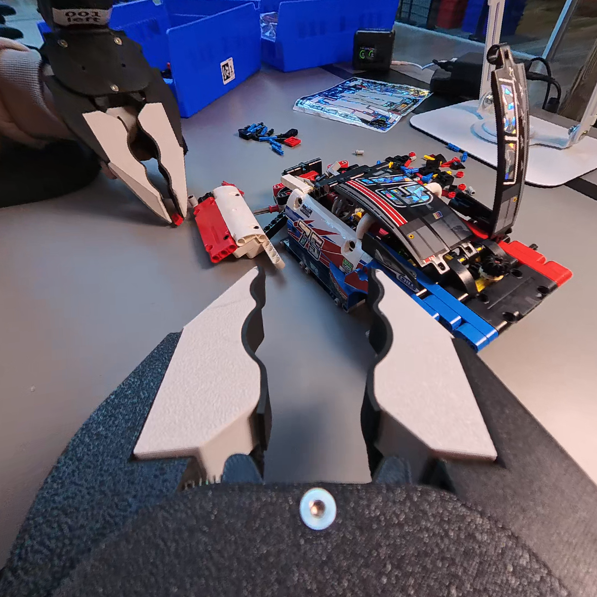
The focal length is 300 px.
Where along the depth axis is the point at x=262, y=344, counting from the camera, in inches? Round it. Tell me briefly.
The point at x=262, y=344 is at a depth of 8 in.
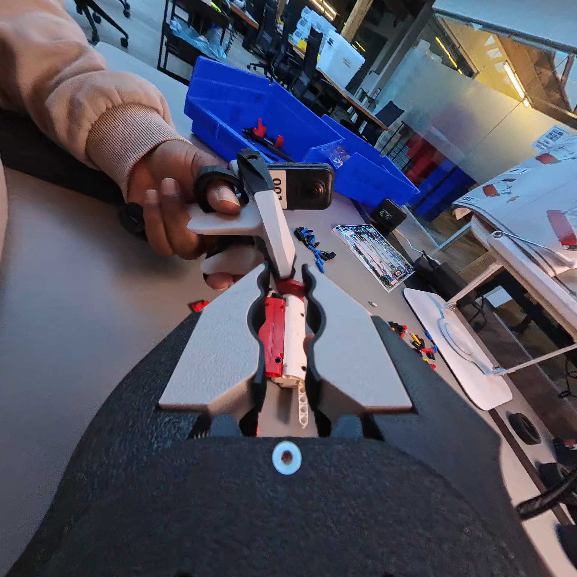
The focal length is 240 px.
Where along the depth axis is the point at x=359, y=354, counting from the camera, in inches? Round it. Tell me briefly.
The point at x=359, y=354 is at a depth of 3 in.
